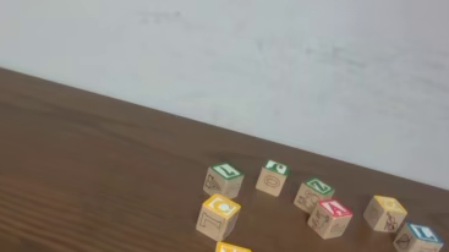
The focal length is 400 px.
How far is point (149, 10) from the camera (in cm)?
56.7
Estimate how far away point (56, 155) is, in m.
0.456
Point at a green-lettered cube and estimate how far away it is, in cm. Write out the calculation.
Position in the image: (315, 191)
Edge pixels: (296, 206), (325, 183)
Apparent size = √((325 − 296)² + (206 − 183)²) = 37 px
True size ≈ 4.2 cm
Depth = focal length × true size ÷ apparent size = 400 × 4.2 ÷ 37 = 45.4 cm
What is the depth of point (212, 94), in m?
0.606
